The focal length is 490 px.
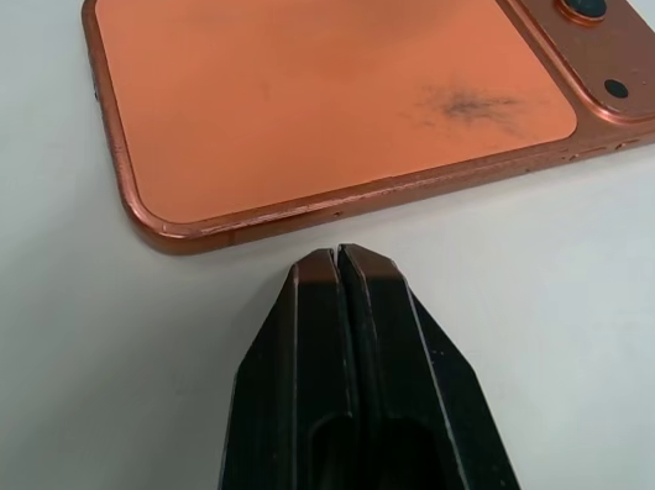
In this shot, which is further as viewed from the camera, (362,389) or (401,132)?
(401,132)

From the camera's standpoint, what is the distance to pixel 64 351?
0.298 ft

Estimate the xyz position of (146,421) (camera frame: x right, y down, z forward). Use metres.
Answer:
(-0.033, 0.032, 0.087)

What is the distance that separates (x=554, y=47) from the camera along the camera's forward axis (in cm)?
14.1

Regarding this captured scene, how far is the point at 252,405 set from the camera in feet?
0.195

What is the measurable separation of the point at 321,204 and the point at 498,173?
0.048 metres

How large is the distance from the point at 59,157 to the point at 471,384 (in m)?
0.098

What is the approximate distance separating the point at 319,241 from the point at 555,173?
7.1cm

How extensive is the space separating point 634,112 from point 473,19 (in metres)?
0.050

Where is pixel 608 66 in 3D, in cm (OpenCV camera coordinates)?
(8.0, -5.1, 14.0)

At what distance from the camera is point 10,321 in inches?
3.59

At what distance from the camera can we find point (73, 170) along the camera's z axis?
0.106m

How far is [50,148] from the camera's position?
107 mm

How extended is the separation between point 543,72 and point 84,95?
0.396ft

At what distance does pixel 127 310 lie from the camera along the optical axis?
0.096 meters

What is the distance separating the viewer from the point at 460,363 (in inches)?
2.57

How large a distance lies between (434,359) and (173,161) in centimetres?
6.6

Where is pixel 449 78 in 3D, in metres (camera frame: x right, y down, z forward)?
(0.031, -0.043, 0.127)

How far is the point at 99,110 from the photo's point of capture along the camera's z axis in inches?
4.51

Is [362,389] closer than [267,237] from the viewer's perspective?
Yes

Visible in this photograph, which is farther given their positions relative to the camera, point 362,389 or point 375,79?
point 375,79
